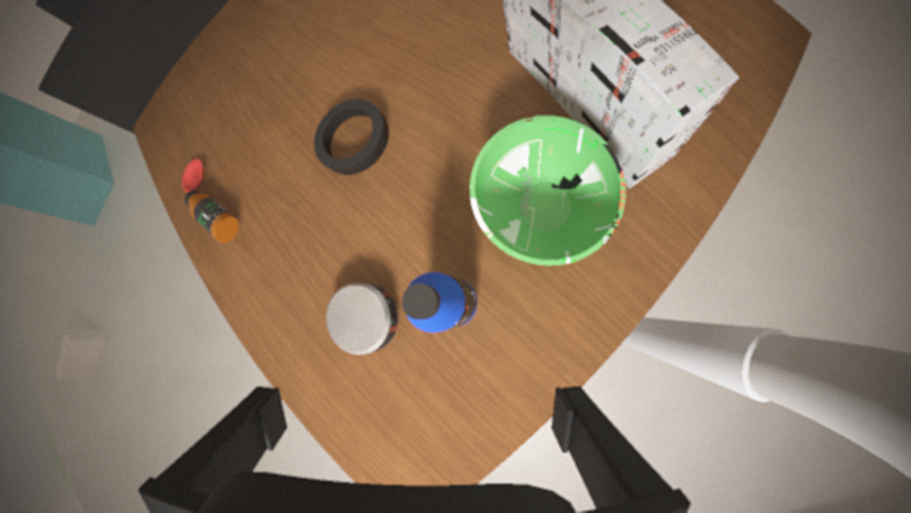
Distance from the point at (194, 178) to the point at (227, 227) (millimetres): 175
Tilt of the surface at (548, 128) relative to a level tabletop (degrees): 76
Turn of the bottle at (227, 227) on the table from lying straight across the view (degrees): 31
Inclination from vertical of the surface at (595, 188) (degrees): 32
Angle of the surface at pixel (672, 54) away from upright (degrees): 90
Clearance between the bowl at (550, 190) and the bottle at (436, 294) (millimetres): 50
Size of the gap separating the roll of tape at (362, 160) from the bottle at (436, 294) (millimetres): 182
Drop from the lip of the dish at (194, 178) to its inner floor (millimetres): 10
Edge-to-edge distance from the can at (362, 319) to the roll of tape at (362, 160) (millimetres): 147
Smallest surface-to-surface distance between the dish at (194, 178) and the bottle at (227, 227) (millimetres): 15
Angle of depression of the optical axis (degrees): 76
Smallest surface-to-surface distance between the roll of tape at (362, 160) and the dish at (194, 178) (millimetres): 253
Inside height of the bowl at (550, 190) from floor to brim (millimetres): 76
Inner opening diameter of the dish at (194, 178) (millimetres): 54
